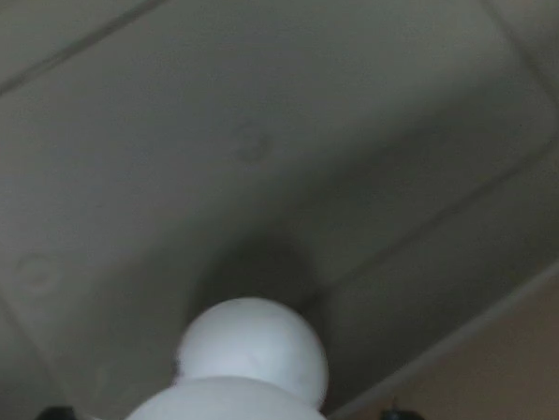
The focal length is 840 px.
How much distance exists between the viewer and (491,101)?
26.9 centimetres

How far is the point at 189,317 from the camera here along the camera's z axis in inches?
9.51

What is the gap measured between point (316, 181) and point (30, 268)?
0.088m

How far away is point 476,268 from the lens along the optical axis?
0.852ft

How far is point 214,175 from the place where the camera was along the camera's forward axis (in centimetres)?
25.0

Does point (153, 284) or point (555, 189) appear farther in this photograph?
point (555, 189)

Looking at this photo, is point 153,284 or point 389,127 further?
point 389,127

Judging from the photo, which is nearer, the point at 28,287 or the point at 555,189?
the point at 28,287

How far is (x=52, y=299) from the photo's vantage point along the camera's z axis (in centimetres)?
23.6

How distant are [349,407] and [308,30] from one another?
114 millimetres

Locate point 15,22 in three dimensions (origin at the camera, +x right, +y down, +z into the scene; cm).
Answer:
(-7.7, -5.5, 24.7)

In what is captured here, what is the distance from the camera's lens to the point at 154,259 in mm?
243

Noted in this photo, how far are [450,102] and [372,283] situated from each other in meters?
0.061

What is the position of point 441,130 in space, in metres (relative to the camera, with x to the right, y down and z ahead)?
(0.049, -0.024, 0.264)

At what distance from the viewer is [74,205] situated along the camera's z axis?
242 mm

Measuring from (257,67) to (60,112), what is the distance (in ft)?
0.198

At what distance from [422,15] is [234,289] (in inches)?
4.06

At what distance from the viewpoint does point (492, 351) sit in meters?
0.245

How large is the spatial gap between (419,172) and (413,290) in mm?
36

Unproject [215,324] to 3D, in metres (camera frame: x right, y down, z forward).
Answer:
(-0.010, 0.019, 0.136)

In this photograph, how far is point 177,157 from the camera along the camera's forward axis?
249 millimetres
